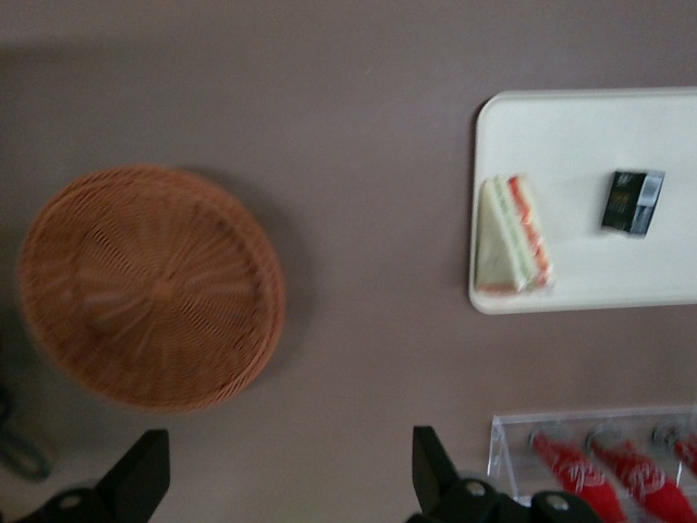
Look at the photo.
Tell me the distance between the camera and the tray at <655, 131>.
51.0 centimetres.

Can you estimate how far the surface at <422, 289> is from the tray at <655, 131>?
34.1 centimetres.

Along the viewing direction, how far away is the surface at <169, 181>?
45.2 centimetres.

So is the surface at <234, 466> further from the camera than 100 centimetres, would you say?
No.

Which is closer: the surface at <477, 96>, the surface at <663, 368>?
The surface at <477, 96>.

